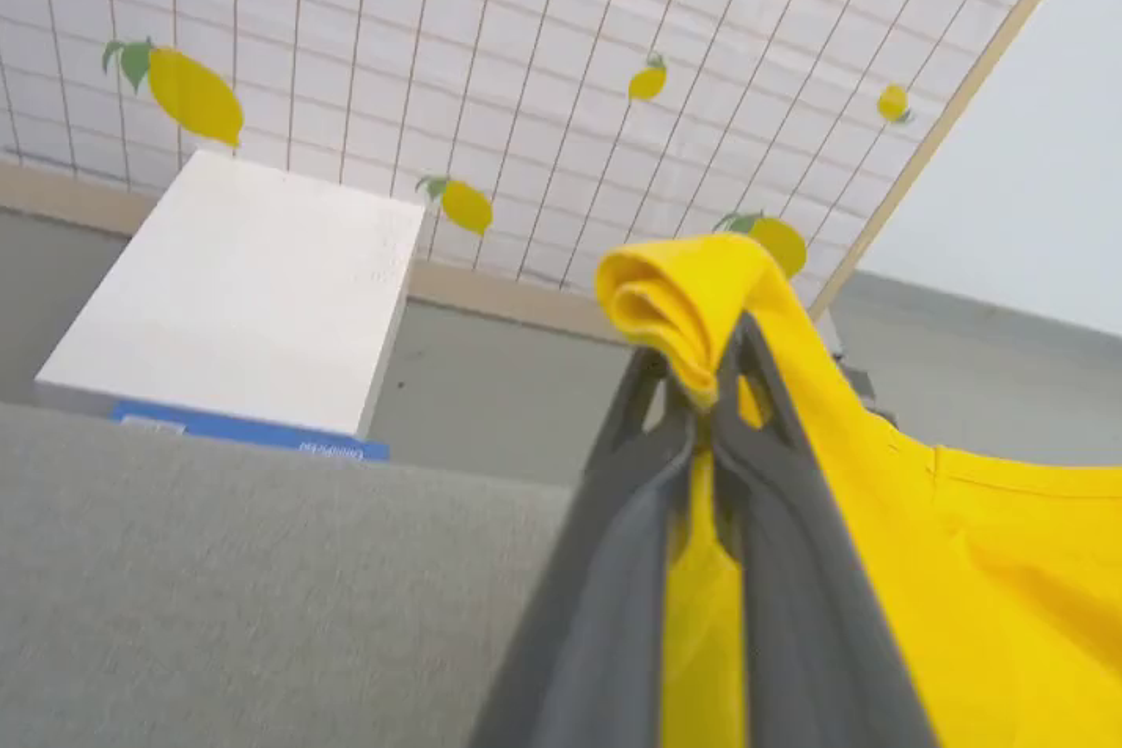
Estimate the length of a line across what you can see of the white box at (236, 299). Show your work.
True span ~ 23.4 cm
Endpoints: (105, 274), (395, 330)
Span in the image = sqrt((395 - 105)**2 + (330 - 274)**2) = 295 px
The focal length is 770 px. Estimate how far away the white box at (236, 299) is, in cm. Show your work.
Distance = focal length * true span / span in the image = 770 * 23.4 / 295 = 61.1 cm
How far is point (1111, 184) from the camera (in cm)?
108.6
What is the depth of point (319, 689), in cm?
26.8
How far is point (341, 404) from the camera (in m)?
0.606
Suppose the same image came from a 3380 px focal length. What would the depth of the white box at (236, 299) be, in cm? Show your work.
Distance = focal length * true span / span in the image = 3380 * 23.4 / 295 = 268.1 cm
